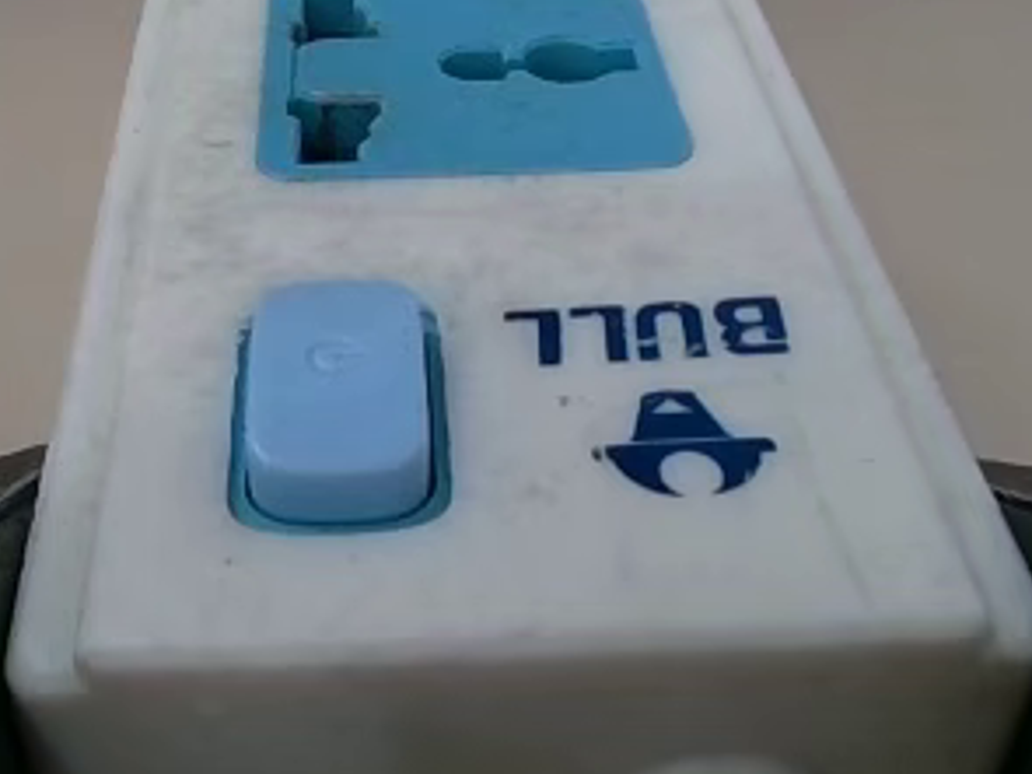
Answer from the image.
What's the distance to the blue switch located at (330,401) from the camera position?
7.7 cm.
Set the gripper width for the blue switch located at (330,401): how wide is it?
1.2 cm.
